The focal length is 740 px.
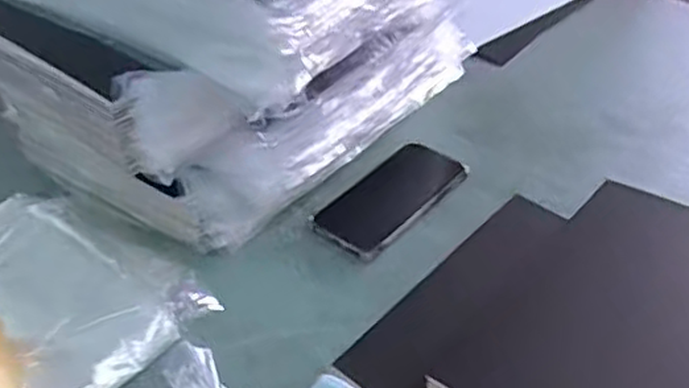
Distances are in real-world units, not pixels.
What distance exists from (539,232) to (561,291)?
60mm

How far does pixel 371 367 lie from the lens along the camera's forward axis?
543 mm

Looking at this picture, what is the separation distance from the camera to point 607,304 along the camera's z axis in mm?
530

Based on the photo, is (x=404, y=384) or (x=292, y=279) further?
(x=292, y=279)

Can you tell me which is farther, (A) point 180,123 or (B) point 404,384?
(A) point 180,123

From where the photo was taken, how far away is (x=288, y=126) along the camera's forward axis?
2.199 ft

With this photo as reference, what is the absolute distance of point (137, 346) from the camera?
61.8 cm

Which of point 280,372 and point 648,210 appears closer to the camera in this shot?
point 648,210

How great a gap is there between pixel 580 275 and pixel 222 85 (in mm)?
317

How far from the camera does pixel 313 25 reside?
0.59 metres

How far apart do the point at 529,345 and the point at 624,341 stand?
0.07 meters

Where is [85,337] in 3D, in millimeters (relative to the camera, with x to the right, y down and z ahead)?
(-211, 117, 616)

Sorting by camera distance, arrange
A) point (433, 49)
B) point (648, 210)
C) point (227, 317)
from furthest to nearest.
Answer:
point (433, 49) → point (227, 317) → point (648, 210)

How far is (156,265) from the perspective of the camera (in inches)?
26.38

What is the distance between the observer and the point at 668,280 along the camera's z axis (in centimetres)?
51.6

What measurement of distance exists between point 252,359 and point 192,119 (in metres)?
0.21

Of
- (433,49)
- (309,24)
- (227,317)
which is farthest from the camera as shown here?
(433,49)

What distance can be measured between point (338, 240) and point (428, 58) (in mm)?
228

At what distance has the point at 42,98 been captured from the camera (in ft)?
2.19

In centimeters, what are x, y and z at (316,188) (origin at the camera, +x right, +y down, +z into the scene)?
(-2.9, -0.6, 77.1)

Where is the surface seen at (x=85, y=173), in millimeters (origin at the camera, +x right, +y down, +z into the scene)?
(-254, -20, 745)

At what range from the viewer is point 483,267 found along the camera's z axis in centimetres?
58.9

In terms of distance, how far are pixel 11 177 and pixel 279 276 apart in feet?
1.19
